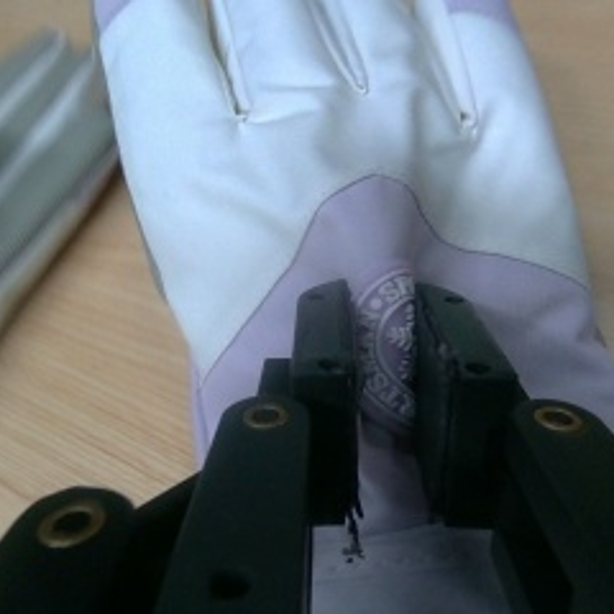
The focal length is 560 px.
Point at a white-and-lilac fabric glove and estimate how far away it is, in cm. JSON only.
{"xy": [338, 139], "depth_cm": 14.7}
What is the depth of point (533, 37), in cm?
20.1
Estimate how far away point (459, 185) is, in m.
0.160
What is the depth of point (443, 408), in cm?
7.9
